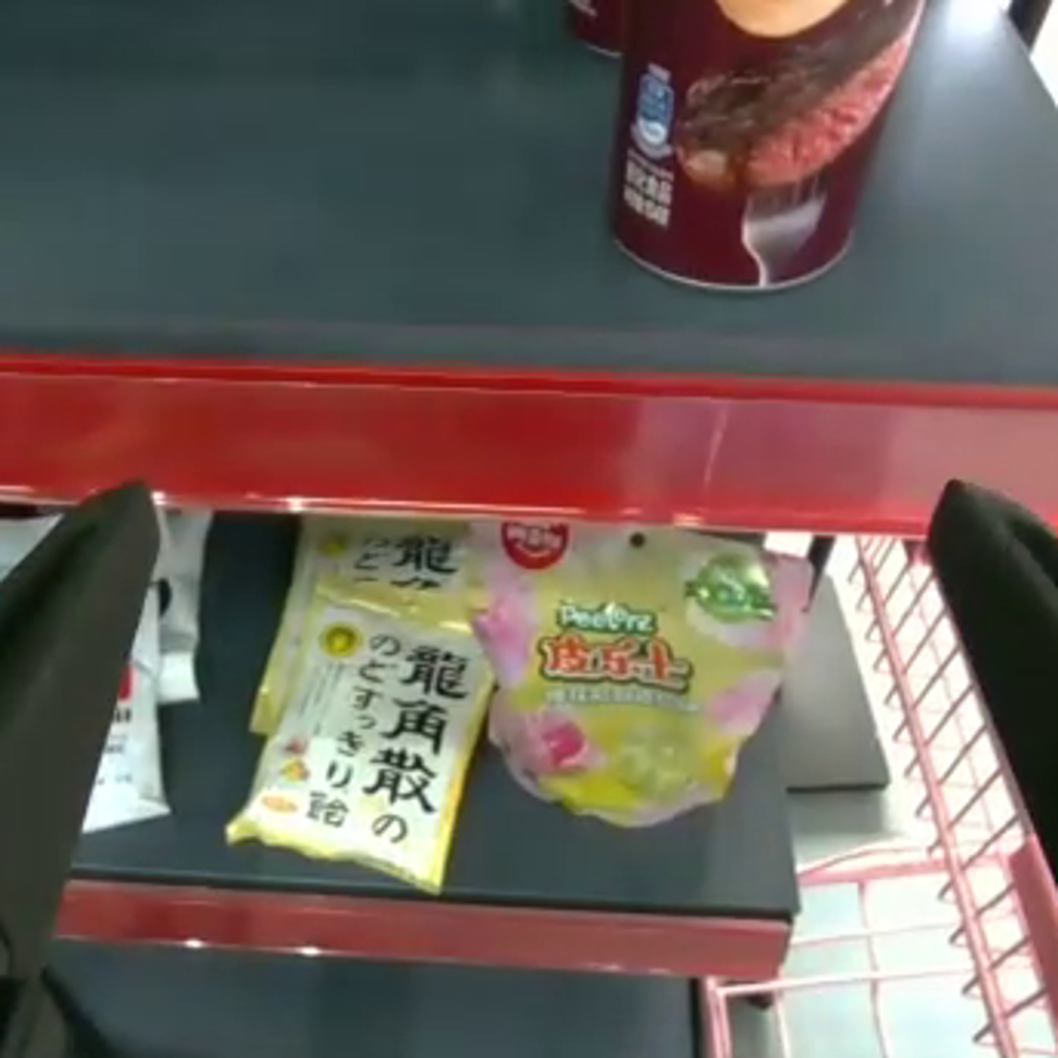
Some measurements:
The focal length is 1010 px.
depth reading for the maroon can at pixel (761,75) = 8.4 inches
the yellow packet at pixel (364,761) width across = 4.7 inches
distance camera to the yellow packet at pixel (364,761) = 23.9 inches
